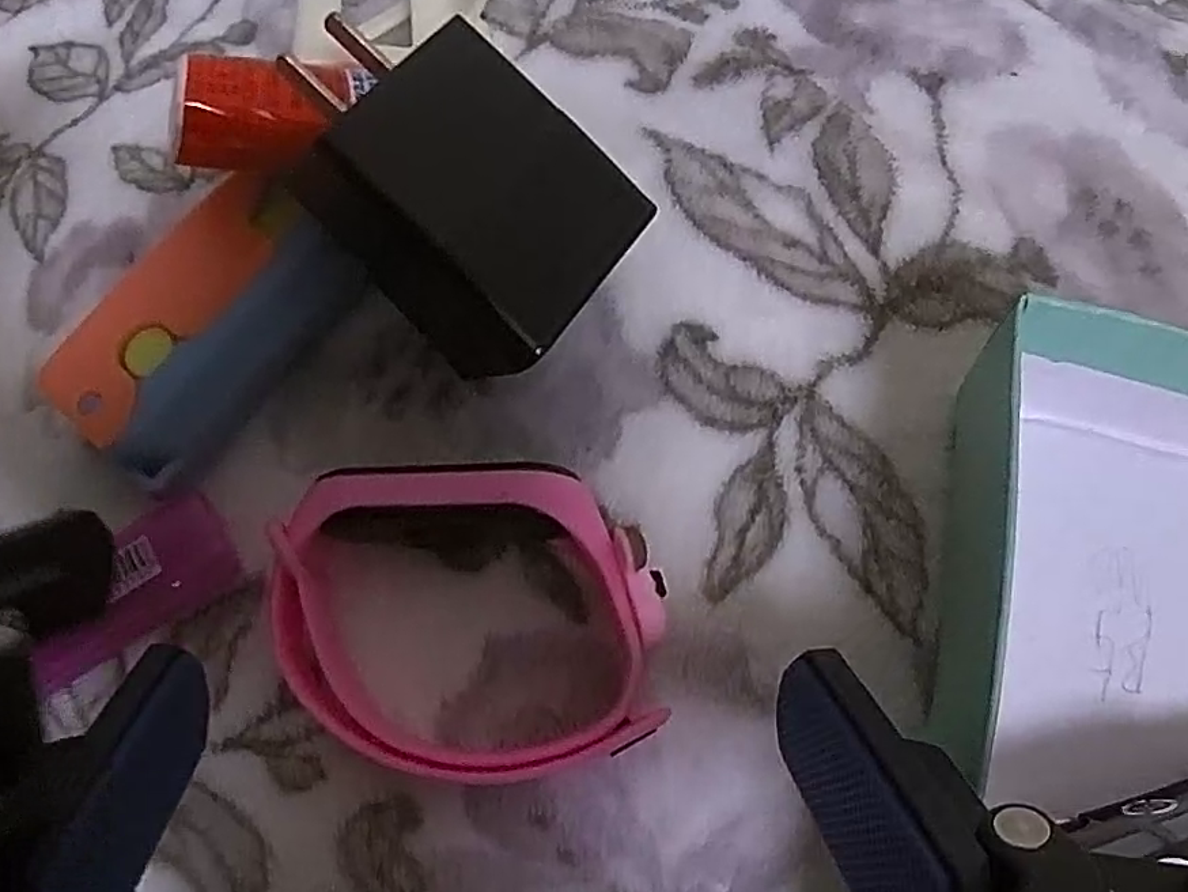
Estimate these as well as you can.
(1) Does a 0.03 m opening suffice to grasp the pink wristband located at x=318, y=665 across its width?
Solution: nope
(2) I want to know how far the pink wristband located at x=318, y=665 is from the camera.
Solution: 12.3 cm
